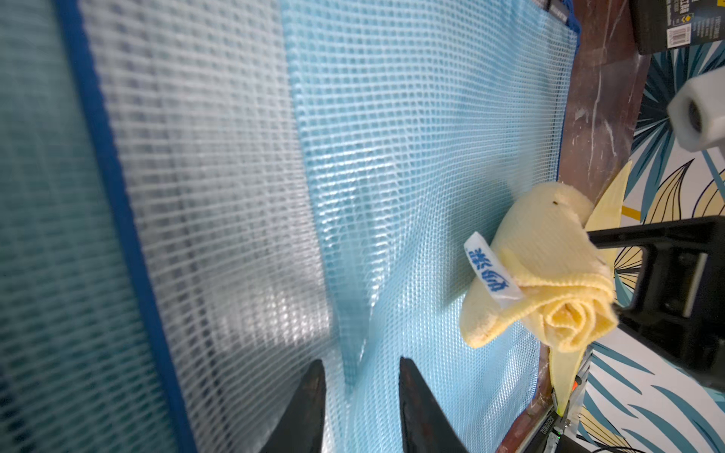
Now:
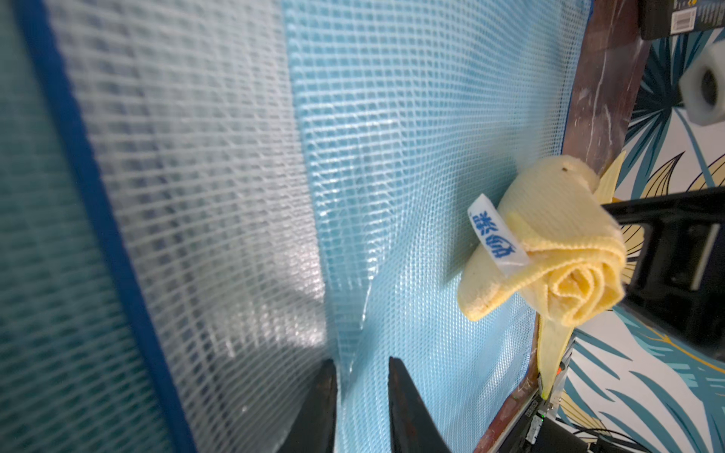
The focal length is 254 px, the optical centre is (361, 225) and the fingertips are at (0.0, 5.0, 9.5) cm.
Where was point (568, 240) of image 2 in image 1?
[556, 277]
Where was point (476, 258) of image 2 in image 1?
[474, 288]
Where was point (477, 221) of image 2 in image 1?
[472, 256]
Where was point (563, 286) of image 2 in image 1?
[556, 317]
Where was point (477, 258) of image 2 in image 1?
[475, 288]
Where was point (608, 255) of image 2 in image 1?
[595, 291]
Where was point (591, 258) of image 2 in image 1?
[579, 293]
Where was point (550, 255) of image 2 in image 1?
[541, 290]
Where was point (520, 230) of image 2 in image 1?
[512, 266]
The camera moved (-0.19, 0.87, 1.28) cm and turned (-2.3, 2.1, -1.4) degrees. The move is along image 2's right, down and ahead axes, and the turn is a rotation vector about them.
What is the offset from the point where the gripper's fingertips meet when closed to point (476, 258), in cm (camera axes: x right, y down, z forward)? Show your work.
In image 1: (474, 288)
Lens distortion: small, but non-square pixels can throw off triangulation
Depth ≈ 12.6 cm
Right of the camera = (x − centre x) × depth / focal length = (476 − 361) × 12.6 / 254 = 5.7 cm
Down from the camera = (y − centre y) × depth / focal length = (258 − 225) × 12.6 / 254 = 1.6 cm
Offset = (right, down, depth) − fingertips = (5.7, 1.6, 12.6) − (0.0, 5.0, 9.5) = (5.7, -3.4, 3.1) cm
Between the fingers? no
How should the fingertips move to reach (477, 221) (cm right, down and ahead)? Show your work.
In image 1: (472, 256)
Lens distortion: small, but non-square pixels can throw off triangulation
Depth ≈ 11.0 cm
Right of the camera = (x − centre x) × depth / focal length = (477 − 361) × 11.0 / 254 = 5.0 cm
Down from the camera = (y − centre y) × depth / focal length = (221 − 225) × 11.0 / 254 = -0.2 cm
Offset = (right, down, depth) − fingertips = (5.0, -0.2, 11.0) − (0.0, 5.0, 9.5) = (5.0, -5.2, 1.5) cm
Between the fingers? no
